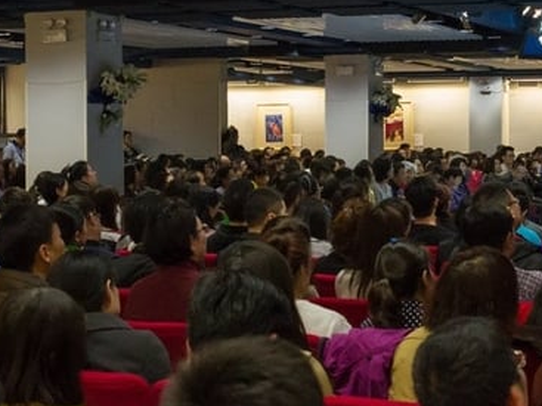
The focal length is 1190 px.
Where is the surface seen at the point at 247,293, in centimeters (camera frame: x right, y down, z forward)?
(-7, 26, 347)

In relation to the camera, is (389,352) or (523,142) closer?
(389,352)

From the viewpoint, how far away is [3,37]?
62.8 feet

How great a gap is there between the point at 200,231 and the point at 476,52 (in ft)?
48.3

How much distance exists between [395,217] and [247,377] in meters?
4.68

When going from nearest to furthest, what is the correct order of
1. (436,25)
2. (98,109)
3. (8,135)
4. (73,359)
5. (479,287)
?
(73,359) → (479,287) → (98,109) → (436,25) → (8,135)

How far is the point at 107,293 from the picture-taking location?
443 centimetres

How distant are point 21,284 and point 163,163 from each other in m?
9.53

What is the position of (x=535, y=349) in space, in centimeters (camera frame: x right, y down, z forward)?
(94, 52, 418)

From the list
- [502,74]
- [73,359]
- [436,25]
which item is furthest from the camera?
[502,74]

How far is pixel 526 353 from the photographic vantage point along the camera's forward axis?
422 centimetres

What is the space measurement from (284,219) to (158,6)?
7857 mm

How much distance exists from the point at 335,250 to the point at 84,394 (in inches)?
134

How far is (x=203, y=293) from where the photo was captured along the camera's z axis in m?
3.50

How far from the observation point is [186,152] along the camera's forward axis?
22849 mm

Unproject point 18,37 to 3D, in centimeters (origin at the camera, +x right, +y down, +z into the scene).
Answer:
(-404, -266, 1924)

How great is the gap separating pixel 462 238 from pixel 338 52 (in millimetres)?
14715

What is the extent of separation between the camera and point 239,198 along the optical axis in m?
8.15

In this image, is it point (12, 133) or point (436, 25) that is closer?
point (436, 25)

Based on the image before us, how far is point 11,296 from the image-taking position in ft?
11.1

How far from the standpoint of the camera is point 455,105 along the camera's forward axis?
3238 centimetres

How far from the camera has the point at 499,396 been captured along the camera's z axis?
2508mm

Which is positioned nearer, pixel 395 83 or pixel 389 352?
pixel 389 352
